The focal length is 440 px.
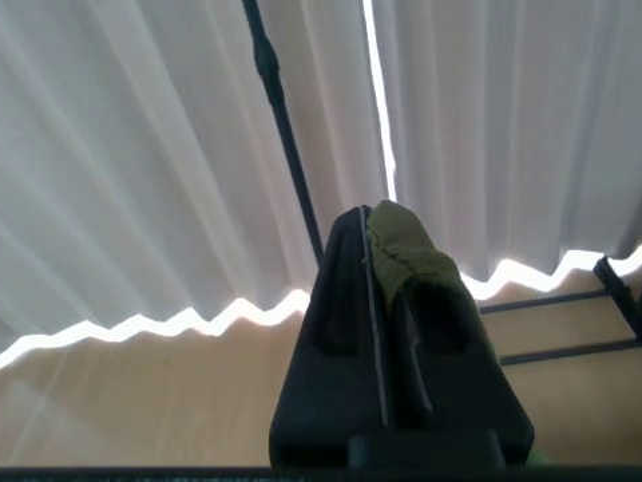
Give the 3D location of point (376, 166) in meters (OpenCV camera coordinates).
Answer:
(0.126, -0.167, 0.978)

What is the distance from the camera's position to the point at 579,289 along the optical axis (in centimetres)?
117.7

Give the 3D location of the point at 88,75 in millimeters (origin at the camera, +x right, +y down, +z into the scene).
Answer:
(-453, -324, 876)

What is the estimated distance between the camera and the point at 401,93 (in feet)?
2.852

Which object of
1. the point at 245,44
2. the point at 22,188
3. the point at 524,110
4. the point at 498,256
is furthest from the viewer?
the point at 498,256

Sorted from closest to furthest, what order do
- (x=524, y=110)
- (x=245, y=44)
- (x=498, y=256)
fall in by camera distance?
(x=245, y=44)
(x=524, y=110)
(x=498, y=256)

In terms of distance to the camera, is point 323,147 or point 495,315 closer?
point 323,147

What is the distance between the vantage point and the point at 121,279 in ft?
4.209

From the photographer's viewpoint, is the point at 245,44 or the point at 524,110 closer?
the point at 245,44

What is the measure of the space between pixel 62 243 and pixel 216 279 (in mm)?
411

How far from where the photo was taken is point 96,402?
1.294m

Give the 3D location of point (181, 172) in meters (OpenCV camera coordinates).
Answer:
(-0.327, -0.163, 1.047)

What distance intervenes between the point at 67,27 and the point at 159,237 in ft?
1.682

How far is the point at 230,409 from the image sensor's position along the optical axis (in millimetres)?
1179

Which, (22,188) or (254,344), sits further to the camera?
(254,344)

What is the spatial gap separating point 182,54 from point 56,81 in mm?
265

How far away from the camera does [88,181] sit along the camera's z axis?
3.420 ft

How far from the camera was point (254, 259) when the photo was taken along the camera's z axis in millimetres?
1199

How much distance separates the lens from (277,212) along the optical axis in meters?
1.121

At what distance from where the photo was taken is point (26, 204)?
1.108 metres

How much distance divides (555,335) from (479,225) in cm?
34.9

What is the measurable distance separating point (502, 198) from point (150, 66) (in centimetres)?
84.8

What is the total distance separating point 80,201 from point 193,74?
1.535 feet
